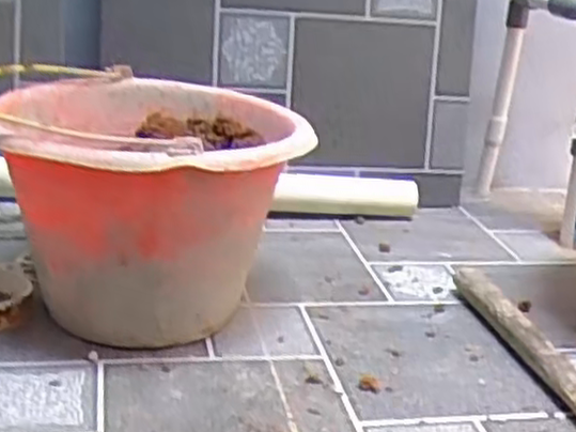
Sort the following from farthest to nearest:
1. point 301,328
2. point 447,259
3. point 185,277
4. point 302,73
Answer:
point 302,73 > point 447,259 > point 301,328 > point 185,277

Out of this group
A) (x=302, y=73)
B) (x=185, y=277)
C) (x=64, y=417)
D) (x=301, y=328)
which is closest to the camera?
(x=64, y=417)

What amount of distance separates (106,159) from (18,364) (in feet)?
0.679

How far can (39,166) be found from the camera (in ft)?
2.107

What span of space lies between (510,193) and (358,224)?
301mm

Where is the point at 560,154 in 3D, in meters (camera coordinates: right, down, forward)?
(0.405, -0.091, 1.222)

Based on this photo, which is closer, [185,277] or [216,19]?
[185,277]

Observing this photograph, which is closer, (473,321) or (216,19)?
(473,321)

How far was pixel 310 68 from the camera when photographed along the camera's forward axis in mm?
1105

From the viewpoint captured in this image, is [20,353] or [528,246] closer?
[20,353]

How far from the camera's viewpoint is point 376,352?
0.753 m

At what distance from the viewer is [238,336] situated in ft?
2.477

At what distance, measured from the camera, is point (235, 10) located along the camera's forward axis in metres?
1.026

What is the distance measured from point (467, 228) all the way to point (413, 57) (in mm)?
249

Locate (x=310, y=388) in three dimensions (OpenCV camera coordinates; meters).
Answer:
(0.019, 0.145, 0.680)

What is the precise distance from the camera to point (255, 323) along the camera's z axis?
0.780 m

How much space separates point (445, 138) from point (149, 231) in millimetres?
562

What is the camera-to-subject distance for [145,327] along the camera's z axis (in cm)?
71.4

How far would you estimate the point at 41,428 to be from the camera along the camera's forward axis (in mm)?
606

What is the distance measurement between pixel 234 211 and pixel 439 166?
1.636 feet

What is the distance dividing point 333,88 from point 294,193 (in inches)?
7.08

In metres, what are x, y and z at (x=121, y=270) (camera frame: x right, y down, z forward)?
(-0.141, 0.046, 0.682)

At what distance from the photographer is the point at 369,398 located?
2.225ft
